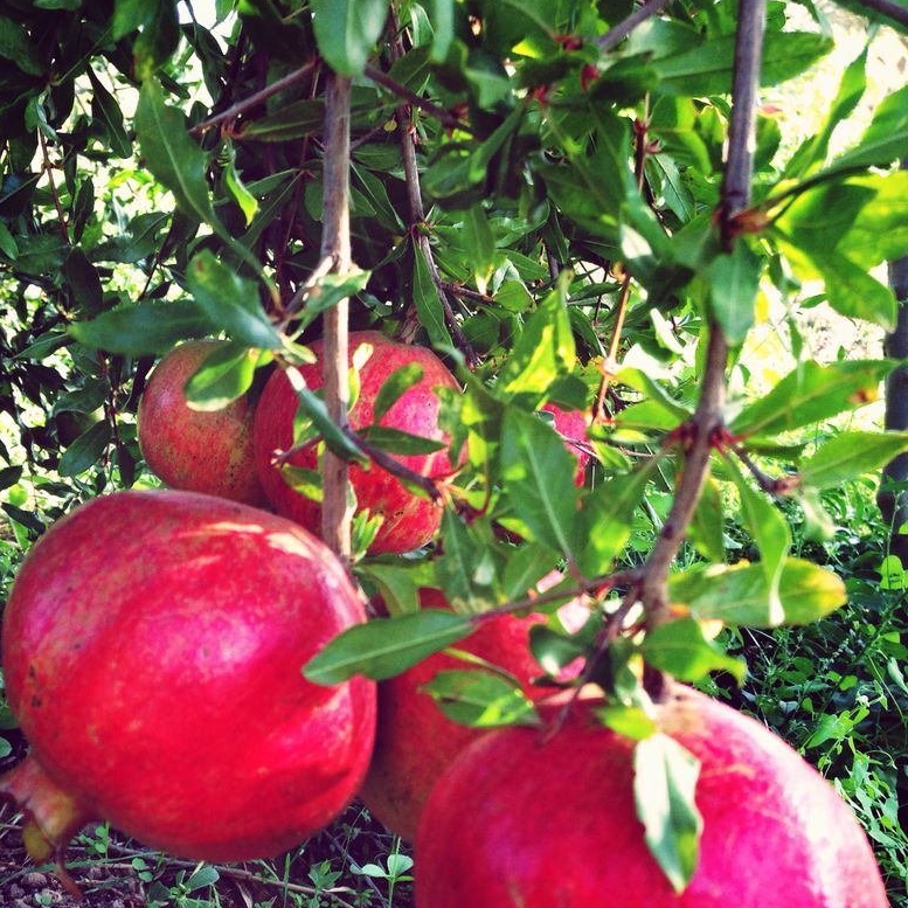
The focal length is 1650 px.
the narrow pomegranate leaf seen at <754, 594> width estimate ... 13 mm
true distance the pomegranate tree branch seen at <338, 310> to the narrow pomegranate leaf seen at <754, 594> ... 131 mm
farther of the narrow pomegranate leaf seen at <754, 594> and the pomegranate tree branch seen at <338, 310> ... The pomegranate tree branch
